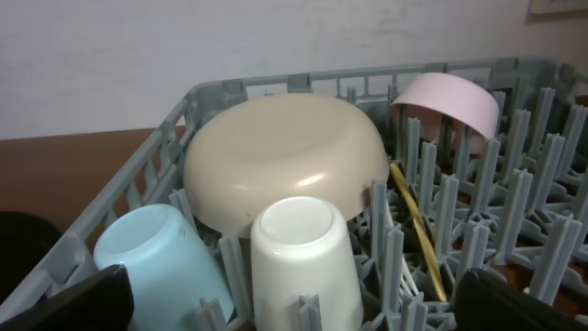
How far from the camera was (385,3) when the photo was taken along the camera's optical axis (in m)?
0.522

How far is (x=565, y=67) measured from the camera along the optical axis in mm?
410

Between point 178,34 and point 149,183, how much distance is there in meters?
0.321

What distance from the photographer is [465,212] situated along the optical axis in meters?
0.347

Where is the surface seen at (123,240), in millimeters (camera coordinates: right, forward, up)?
(-105, 216, -46)

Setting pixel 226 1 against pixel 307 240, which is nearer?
pixel 307 240

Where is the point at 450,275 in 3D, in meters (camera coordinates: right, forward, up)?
(0.126, 0.283, -0.088)

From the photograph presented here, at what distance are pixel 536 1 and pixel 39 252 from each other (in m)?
0.729

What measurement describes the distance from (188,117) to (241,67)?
0.190 metres

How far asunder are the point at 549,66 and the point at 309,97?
31.8cm

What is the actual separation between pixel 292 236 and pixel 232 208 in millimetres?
88

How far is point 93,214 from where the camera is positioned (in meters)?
0.259

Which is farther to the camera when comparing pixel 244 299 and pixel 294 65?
pixel 294 65

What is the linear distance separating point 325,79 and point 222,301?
0.339 meters

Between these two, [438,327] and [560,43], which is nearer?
[438,327]

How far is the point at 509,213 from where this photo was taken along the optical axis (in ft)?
0.961

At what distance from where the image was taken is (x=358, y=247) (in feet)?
1.042

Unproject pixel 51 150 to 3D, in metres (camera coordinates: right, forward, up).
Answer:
(-0.426, 0.610, 0.026)

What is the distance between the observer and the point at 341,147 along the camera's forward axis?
0.950 ft

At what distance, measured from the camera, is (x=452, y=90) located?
0.343 metres

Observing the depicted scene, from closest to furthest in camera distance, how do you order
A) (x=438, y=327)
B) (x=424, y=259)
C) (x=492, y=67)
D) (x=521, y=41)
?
(x=438, y=327), (x=424, y=259), (x=492, y=67), (x=521, y=41)

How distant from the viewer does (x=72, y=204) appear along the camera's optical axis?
0.454 metres

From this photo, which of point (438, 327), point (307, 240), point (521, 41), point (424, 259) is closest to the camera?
point (307, 240)
